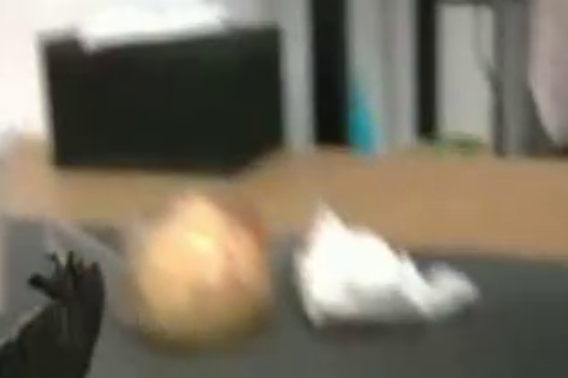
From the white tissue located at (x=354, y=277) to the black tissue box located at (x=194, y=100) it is 36.3 centimeters.
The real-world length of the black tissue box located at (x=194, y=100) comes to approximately 22.1 centimeters.
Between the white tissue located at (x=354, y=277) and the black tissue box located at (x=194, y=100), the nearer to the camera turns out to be the white tissue.
